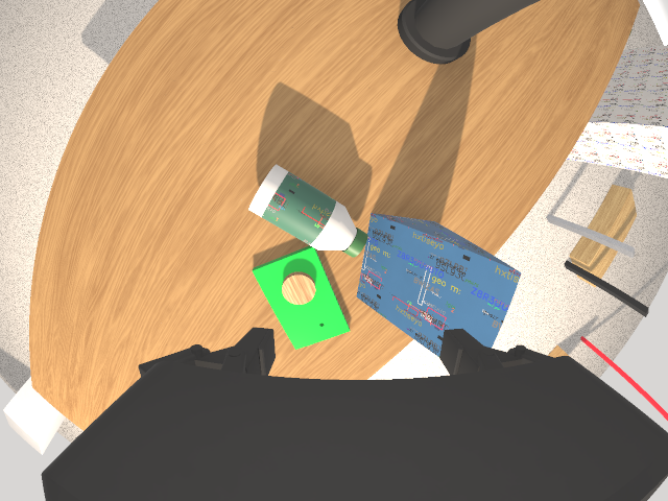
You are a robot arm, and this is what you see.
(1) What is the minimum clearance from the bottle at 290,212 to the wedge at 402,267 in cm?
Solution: 1.5
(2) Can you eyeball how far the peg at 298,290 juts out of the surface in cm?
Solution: 0.9
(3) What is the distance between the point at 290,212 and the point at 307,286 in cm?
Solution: 10.1
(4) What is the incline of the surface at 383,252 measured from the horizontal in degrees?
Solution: 63
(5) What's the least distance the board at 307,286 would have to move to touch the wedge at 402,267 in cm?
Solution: 2.4
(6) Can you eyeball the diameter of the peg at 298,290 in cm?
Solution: 3.9
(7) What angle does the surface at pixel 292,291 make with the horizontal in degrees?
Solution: 0
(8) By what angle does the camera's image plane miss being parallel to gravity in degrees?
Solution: 70
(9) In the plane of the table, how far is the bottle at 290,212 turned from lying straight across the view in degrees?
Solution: 33
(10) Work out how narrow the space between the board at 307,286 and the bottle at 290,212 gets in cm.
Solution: 0.9
